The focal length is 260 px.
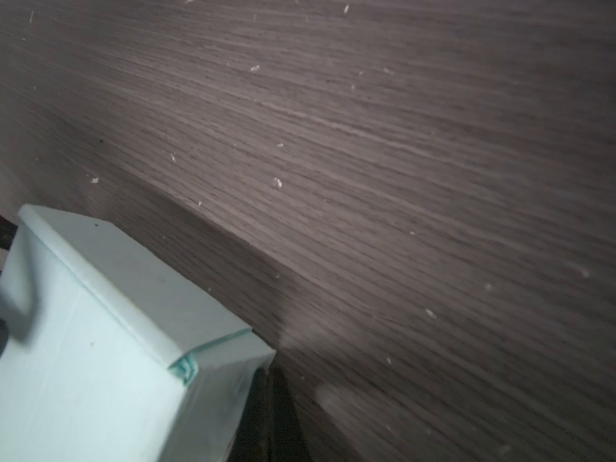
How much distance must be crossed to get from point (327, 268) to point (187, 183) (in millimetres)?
77

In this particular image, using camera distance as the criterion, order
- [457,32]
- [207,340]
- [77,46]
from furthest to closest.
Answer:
1. [77,46]
2. [457,32]
3. [207,340]

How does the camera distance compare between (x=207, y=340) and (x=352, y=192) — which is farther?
(x=352, y=192)

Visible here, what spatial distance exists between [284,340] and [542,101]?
10.8 cm

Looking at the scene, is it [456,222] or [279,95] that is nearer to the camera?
[456,222]

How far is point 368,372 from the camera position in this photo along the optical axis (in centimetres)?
9.0

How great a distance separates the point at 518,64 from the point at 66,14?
276mm

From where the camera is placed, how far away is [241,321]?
0.333ft

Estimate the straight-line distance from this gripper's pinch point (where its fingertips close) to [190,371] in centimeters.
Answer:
3.6

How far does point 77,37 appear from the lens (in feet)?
0.528

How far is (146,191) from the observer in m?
0.126

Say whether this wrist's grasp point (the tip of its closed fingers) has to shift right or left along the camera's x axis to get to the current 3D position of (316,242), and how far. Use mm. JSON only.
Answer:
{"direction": "right", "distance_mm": 18}

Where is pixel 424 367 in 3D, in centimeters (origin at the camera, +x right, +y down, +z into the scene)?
(3.5, 4.0, 8.6)

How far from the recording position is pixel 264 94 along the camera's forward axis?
0.114 meters

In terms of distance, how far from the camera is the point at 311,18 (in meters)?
0.113

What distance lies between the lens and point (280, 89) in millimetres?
112

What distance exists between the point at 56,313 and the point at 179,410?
0.195ft

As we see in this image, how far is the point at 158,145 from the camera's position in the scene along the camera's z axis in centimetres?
12.8

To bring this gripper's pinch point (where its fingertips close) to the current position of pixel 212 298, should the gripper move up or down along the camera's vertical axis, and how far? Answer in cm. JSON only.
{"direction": "up", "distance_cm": 2.4}

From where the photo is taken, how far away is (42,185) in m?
0.153

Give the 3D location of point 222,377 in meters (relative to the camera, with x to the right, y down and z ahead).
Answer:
(-0.026, 0.041, 0.074)

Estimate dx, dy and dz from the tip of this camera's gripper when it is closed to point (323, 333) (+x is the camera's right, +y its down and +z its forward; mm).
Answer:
(21, -16, 3)

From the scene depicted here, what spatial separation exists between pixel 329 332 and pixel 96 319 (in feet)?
0.254

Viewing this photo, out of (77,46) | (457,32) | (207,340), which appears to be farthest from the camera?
(77,46)

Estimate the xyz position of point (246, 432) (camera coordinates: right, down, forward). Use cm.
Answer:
(-1.5, 4.7, 6.2)

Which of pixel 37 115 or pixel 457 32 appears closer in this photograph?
pixel 457 32
